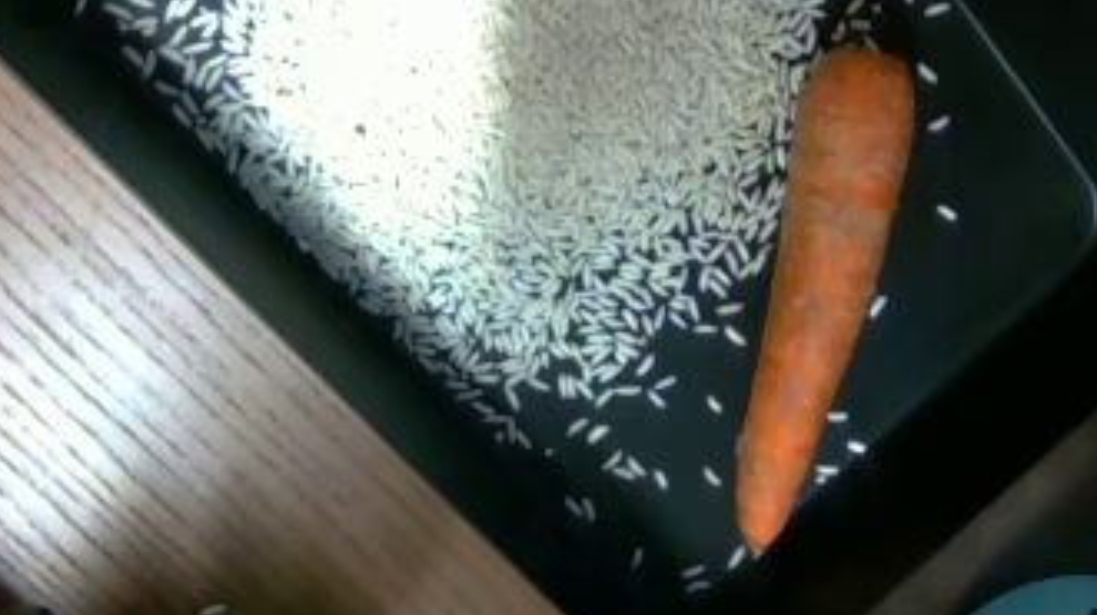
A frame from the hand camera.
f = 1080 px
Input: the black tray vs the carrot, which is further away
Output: The black tray
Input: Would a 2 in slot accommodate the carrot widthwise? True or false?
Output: True
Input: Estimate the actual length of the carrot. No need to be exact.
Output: 5 in
